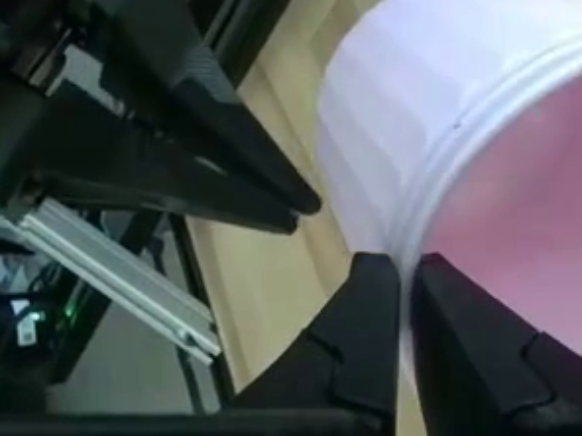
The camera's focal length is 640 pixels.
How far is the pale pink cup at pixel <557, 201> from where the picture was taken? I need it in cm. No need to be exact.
15

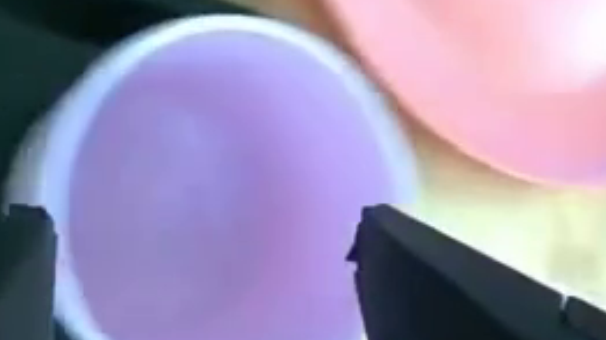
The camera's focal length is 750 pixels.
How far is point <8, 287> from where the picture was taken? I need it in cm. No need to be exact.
7

